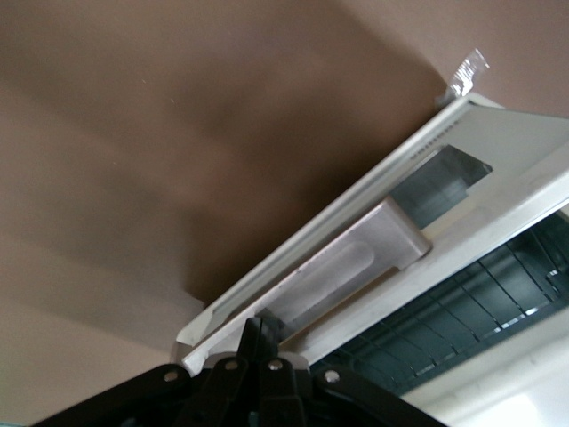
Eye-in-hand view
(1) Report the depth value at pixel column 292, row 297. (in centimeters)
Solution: 17.7 centimeters from the camera.
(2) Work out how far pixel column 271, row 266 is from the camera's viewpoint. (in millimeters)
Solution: I'd estimate 320 millimeters.
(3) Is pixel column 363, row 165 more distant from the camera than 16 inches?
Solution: no
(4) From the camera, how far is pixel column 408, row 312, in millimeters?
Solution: Estimated at 213 millimeters.
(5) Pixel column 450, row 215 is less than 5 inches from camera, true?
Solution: no
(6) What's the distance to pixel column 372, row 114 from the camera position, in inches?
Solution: Estimated at 11.2 inches.
